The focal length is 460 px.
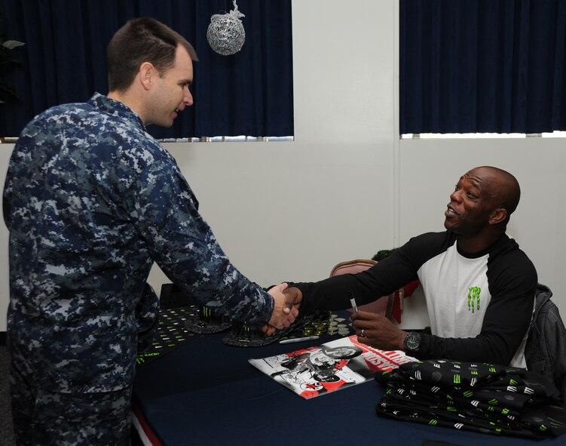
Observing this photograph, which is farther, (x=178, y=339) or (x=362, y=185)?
(x=362, y=185)

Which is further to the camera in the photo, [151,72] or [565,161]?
[565,161]

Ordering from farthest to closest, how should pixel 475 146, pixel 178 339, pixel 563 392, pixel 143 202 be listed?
1. pixel 475 146
2. pixel 178 339
3. pixel 563 392
4. pixel 143 202

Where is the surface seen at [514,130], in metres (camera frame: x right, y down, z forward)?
(1.87, -0.74, 3.73)

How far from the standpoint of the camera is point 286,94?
12.1ft

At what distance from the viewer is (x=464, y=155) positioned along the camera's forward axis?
3666 mm

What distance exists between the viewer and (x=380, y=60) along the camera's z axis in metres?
3.57

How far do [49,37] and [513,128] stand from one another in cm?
376

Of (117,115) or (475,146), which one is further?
(475,146)

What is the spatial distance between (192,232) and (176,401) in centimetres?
47

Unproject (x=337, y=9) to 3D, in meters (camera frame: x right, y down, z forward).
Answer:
(0.41, -1.63, 3.53)

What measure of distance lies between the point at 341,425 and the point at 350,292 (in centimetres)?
78

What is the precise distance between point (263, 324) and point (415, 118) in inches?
107

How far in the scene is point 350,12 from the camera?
353cm

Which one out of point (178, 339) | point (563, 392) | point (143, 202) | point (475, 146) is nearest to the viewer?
point (143, 202)

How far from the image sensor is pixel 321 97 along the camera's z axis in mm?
3605

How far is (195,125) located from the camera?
367 centimetres

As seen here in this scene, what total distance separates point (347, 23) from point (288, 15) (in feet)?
1.53

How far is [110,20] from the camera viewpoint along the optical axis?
11.8ft

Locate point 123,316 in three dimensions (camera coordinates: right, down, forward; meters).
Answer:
(-0.42, 0.25, 1.22)

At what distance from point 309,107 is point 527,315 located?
98.8 inches

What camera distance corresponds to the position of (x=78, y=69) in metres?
3.63

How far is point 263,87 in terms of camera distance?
372 centimetres
